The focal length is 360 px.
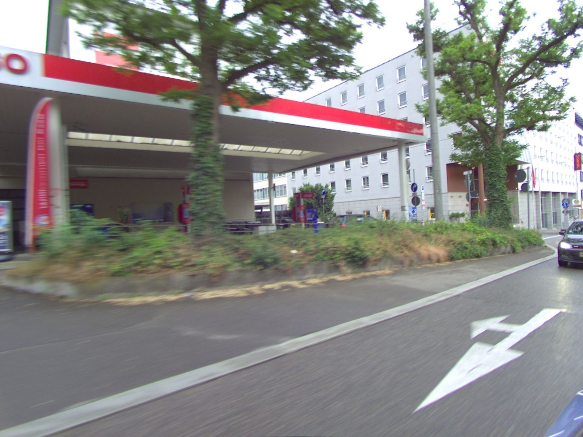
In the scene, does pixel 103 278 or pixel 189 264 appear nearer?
pixel 103 278

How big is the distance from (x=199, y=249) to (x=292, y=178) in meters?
51.3

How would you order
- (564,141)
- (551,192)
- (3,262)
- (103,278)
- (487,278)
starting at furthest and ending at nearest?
(564,141)
(551,192)
(3,262)
(487,278)
(103,278)

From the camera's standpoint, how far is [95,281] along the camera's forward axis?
20.2 feet

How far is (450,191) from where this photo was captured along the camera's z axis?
36000 millimetres

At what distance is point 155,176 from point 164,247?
20903 mm

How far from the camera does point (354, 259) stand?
9.05 meters

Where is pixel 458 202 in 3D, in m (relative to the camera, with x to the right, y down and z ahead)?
(17.12, -1.56, 36.74)

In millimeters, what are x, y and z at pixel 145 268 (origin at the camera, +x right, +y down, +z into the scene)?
(-2607, 862, 6547)

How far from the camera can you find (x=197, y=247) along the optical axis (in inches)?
290

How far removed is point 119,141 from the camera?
63.5 feet

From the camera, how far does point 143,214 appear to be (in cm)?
2544

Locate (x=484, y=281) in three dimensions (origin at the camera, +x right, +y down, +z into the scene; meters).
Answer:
(4.41, 1.38, 8.21)

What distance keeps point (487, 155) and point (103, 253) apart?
52.5ft

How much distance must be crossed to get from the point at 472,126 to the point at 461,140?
2.87ft

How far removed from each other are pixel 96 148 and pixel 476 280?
1848cm

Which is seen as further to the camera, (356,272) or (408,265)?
(408,265)

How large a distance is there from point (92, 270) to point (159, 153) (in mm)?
16227

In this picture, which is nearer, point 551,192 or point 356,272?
point 356,272

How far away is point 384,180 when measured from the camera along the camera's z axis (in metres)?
43.2

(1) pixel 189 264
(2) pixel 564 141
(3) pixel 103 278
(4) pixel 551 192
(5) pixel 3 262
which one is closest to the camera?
(3) pixel 103 278

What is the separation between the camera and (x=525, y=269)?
33.2ft

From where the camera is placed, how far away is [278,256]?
25.3 feet
